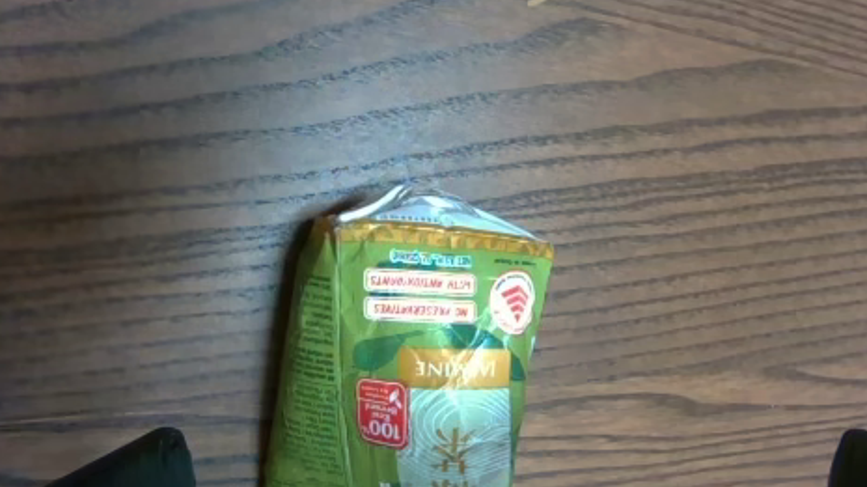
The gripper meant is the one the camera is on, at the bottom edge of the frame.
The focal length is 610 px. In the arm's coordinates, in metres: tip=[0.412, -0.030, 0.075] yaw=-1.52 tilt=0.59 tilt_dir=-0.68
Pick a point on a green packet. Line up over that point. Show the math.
Green packet: at (420, 284)
Going straight down, the gripper lands at: (423, 402)
Error right in the picture ≈ -0.001 m
Error up in the picture ≈ 0.025 m
Picture right, in the arm's axes = (cos(yaw), sin(yaw)) = (cos(-1.52), sin(-1.52)) = (0.051, -0.999)
Picture up, in the arm's axes = (-sin(yaw), cos(yaw)) = (0.999, 0.051)
Move = error right * picture right + error up * picture up = -0.001 * (0.051, -0.999) + 0.025 * (0.999, 0.051) = (0.025, 0.002) m
Goal = tip + move = (0.412, -0.030) + (0.025, 0.002) = (0.437, -0.028) m
Length of the move = sqrt(0.025^2 + 0.002^2) = 0.025 m
Lined up to begin with (within 0.02 m)? 0.025 >= 0.02, so no
